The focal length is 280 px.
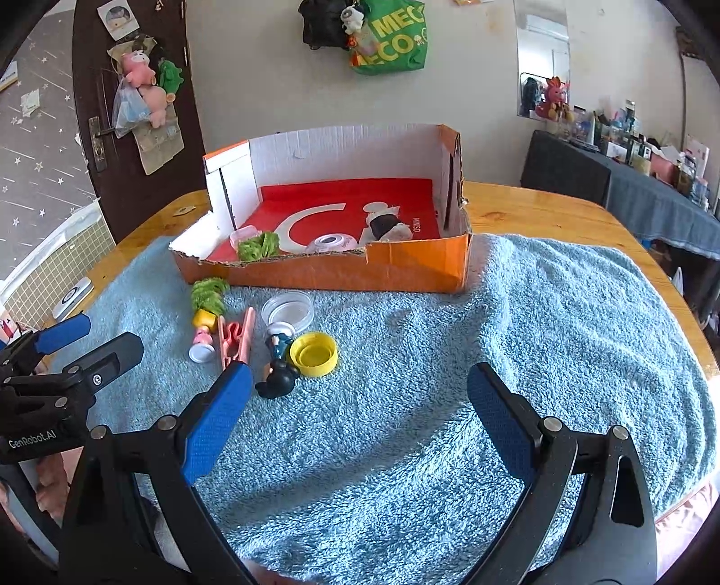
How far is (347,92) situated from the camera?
39.86 inches

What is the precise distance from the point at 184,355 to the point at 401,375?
0.551ft

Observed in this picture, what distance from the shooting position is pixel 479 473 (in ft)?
0.352

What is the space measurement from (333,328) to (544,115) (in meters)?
1.349

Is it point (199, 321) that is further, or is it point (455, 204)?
point (455, 204)

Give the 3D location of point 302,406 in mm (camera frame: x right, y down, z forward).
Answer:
(-34, 70, 152)

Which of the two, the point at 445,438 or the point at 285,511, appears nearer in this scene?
the point at 285,511

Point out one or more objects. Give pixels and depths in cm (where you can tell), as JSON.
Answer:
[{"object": "blue towel", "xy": [495, 338], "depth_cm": 16.9}, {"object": "blonde figurine", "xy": [203, 335], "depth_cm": 18.4}, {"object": "orange cardboard box", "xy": [342, 272], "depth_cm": 20.8}, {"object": "wooden table", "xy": [540, 203], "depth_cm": 36.7}, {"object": "black figurine", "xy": [277, 376], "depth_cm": 15.1}, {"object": "clear lid", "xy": [287, 309]}]

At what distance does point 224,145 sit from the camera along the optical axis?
1.260 meters

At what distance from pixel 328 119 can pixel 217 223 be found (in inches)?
42.26

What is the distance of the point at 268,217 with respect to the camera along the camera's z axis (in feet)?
1.175

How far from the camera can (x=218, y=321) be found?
0.649 feet

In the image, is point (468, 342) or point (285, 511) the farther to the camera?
point (468, 342)

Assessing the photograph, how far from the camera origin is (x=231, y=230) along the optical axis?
0.331 meters

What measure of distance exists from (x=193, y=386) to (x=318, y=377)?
0.094 meters

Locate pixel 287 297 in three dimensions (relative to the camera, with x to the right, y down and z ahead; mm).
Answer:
(-59, 7, 223)

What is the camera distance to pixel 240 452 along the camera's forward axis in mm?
126

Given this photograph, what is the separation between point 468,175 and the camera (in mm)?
1159
